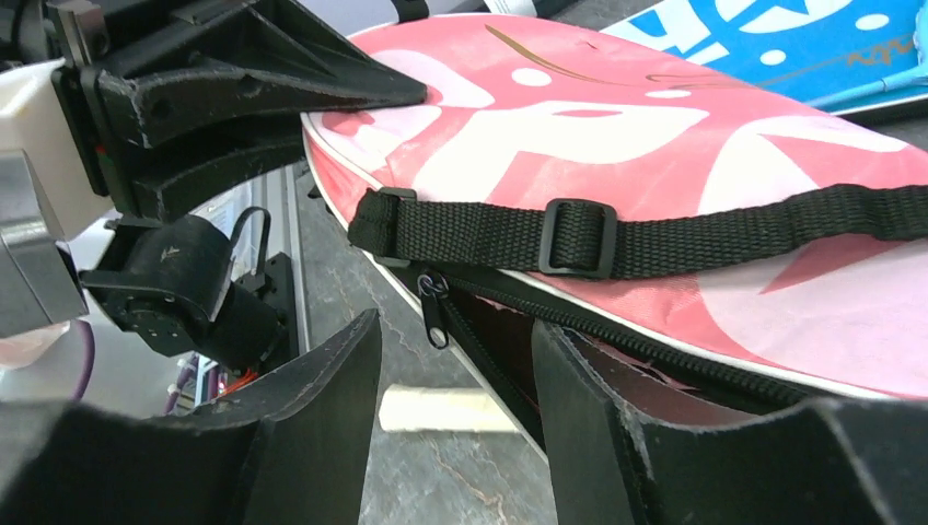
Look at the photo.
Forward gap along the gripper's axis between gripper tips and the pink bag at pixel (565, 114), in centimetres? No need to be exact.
7 cm
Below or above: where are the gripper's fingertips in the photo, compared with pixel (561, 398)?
above
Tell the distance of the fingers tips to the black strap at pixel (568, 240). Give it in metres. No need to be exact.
0.04 m
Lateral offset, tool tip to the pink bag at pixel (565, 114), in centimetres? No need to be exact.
4 cm right
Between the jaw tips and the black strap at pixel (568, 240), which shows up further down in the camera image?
the jaw tips
